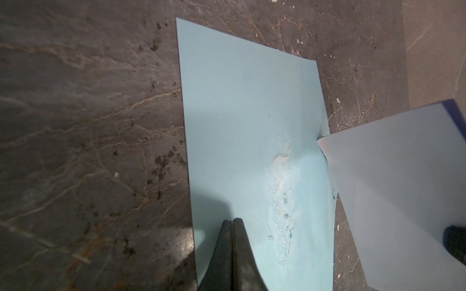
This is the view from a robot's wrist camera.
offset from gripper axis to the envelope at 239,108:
0.2 in right and 2.2 in up
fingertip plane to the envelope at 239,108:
1.6 in
